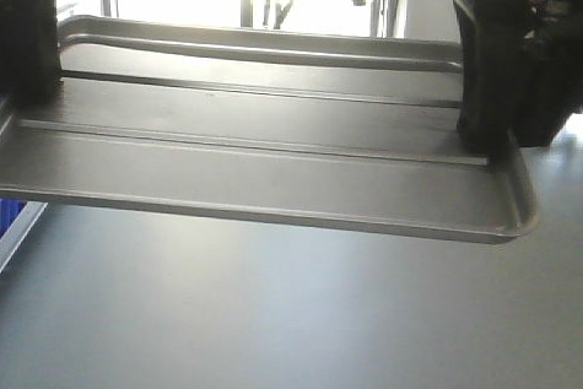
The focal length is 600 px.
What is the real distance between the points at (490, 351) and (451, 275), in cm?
37.9
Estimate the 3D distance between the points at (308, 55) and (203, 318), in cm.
137.6
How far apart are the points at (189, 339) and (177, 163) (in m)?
1.357
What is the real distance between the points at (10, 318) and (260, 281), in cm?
72.3
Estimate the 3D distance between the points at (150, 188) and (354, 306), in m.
1.499
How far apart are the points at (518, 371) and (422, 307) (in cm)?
32.8
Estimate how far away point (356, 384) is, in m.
1.410
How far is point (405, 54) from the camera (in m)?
0.331
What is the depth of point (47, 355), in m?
1.517
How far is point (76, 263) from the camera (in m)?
1.950
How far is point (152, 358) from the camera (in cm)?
148.8
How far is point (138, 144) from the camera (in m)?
0.282
